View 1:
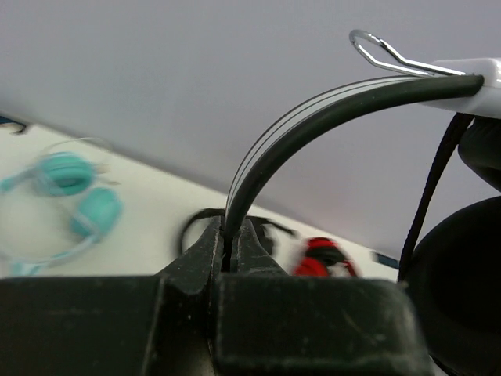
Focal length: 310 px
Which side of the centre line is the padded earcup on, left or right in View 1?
left
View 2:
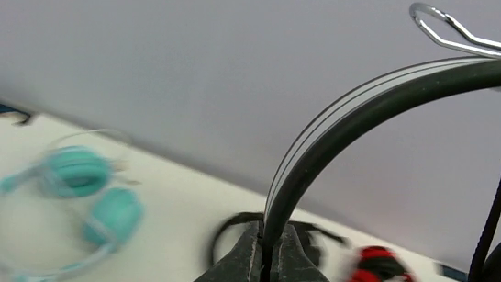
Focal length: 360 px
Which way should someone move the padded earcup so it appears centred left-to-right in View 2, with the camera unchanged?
right
